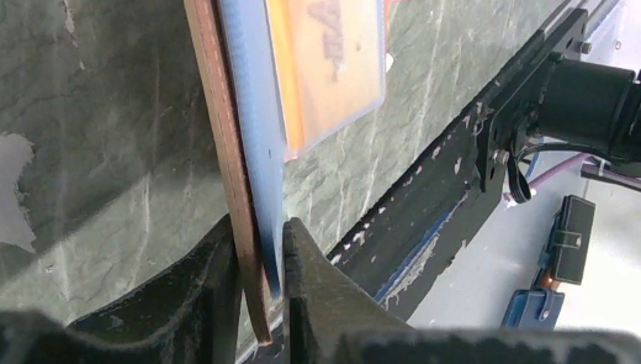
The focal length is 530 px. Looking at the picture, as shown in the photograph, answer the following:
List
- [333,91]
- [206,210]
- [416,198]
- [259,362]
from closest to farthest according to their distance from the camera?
[206,210] < [333,91] < [259,362] < [416,198]

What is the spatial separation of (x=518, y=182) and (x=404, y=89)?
19.6cm

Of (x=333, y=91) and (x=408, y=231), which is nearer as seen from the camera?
(x=333, y=91)

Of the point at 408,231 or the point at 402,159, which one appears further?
the point at 408,231

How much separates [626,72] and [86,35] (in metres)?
0.39

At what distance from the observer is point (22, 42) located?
0.12 meters

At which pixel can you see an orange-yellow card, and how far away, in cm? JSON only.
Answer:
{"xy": [324, 12], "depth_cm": 18.8}

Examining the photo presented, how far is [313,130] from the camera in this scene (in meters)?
0.21

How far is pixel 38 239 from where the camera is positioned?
13.8 centimetres

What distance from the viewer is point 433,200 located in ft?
1.15

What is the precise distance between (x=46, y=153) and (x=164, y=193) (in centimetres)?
4.3

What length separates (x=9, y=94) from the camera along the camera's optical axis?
0.394 feet

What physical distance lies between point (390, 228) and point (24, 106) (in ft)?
0.73

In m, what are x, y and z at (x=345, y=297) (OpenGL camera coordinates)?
(0.004, -0.019, -0.091)

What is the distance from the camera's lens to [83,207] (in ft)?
0.48

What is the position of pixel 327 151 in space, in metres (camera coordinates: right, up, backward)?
(0.003, 0.014, -0.235)

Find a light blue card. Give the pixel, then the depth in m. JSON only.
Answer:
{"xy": [239, 61], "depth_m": 0.109}

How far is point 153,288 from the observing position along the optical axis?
0.09 meters

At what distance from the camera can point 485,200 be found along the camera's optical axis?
0.43 meters
